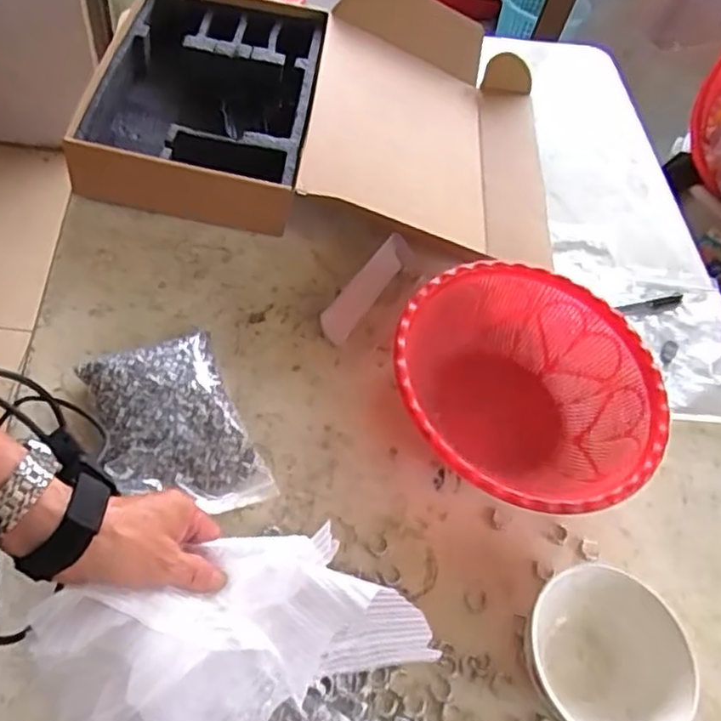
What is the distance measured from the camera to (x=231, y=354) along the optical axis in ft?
2.191

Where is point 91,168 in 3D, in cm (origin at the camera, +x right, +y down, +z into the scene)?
(-30.1, -21.4, 68.4)

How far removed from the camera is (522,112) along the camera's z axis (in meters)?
0.981

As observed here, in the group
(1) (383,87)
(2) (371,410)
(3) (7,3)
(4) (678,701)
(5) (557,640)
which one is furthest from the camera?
(3) (7,3)

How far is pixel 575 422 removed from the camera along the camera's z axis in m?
0.713

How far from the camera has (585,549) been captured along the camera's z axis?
65.0 cm

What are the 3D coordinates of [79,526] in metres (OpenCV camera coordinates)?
(-0.164, 0.096, 0.379)

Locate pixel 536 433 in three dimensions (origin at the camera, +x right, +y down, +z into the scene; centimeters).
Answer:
(17.3, 6.9, 68.6)

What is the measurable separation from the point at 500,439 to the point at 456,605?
170mm

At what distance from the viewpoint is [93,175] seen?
691 millimetres

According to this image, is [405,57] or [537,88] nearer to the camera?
[405,57]

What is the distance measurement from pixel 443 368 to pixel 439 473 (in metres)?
0.111

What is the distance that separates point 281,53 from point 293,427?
1.619 ft

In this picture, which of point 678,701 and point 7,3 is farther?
point 7,3

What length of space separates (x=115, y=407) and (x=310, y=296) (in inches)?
9.82

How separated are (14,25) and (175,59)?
0.874 m

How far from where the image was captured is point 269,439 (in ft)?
2.109

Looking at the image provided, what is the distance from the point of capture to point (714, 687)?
2.018 feet

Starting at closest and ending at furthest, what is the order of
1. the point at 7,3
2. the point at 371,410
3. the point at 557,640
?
1. the point at 557,640
2. the point at 371,410
3. the point at 7,3

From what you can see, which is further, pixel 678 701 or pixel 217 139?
pixel 217 139

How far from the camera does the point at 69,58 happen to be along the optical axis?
144.1 cm

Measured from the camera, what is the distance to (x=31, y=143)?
161.2 cm

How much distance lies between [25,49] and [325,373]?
130.5cm
